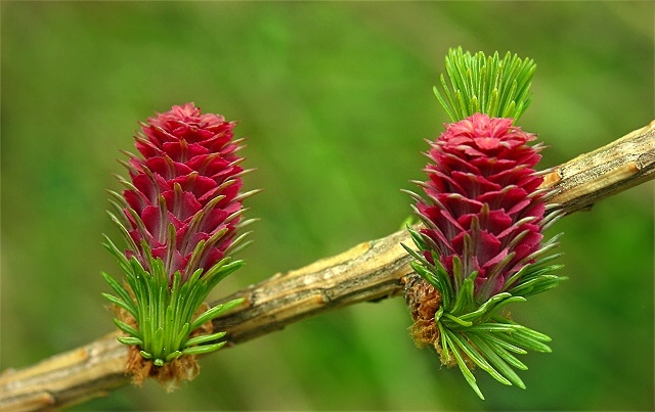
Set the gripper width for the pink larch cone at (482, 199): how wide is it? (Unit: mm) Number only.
13
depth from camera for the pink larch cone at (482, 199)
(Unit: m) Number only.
0.11
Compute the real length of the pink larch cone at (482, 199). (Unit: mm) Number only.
19
